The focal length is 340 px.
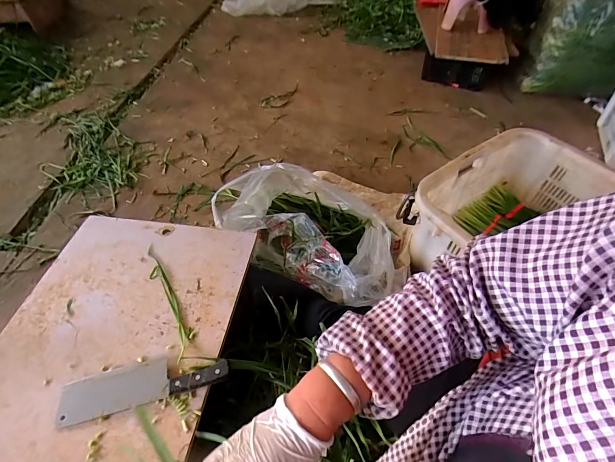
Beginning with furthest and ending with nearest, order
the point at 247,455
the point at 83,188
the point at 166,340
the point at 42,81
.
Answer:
the point at 42,81, the point at 83,188, the point at 166,340, the point at 247,455

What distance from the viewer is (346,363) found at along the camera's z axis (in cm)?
34.0

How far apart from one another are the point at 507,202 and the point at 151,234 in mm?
1111

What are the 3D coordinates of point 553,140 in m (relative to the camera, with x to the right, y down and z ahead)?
(0.694, -0.255, 0.965)

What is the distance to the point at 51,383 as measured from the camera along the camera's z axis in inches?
22.71

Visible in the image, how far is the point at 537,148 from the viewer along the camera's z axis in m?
1.041

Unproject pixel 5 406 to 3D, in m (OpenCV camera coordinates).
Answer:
(-0.489, 0.284, 0.554)

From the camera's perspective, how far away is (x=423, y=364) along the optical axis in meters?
0.350

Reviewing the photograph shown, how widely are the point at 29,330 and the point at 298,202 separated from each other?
0.758 m

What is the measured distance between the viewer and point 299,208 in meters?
1.106

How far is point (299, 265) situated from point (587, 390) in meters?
0.696

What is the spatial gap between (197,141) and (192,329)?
124.2 cm

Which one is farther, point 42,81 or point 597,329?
point 42,81

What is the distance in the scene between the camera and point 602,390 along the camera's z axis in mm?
196

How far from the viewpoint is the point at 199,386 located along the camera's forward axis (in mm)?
545

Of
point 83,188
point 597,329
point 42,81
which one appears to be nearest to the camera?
point 597,329

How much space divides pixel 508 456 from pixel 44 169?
1.866 metres

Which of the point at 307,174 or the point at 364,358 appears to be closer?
the point at 364,358

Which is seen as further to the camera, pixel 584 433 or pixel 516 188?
pixel 516 188

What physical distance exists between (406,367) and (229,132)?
162.6 cm

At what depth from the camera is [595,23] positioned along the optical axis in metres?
1.727

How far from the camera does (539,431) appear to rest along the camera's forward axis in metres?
0.225

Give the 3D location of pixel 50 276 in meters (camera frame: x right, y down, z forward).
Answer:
(-0.539, 0.096, 0.716)
